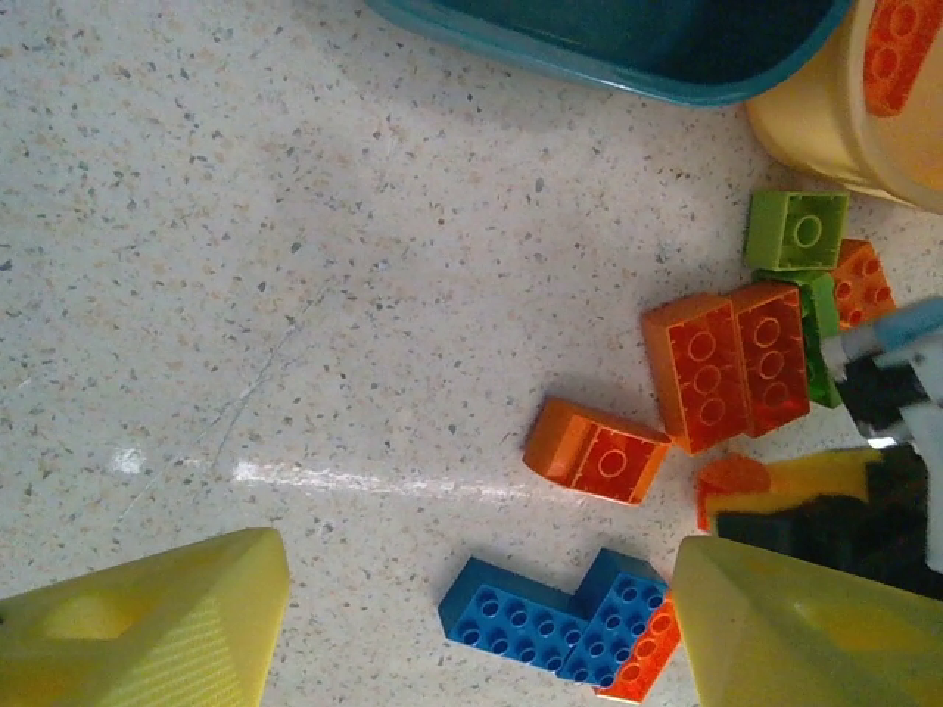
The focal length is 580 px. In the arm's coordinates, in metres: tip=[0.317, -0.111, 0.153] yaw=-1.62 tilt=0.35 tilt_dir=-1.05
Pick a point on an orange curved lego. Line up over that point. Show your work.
Orange curved lego: at (597, 449)
Where the gripper would land: (373, 342)
Offset right in the image ≈ 0.089 m
Offset up in the image ≈ -0.049 m
Image right, in the arm's axes = (cos(yaw), sin(yaw)) = (cos(-1.62), sin(-1.62)) = (-0.049, -0.999)
Image up, in the arm's axes = (-sin(yaw), cos(yaw)) = (0.999, -0.049)
Move = offset right × image right + offset up × image up = 0.089 × (-0.049, -0.999) + (-0.049) × (0.999, -0.049) = (-0.053, -0.087) m
Target = tip + move = (0.317, -0.111) + (-0.053, -0.087) = (0.264, -0.198) m
Distance to move = √((-0.053)² + (-0.087)²) = 0.102 m
Lined up before the move (within 0.02 m)? 0.102 ≥ 0.02, so no
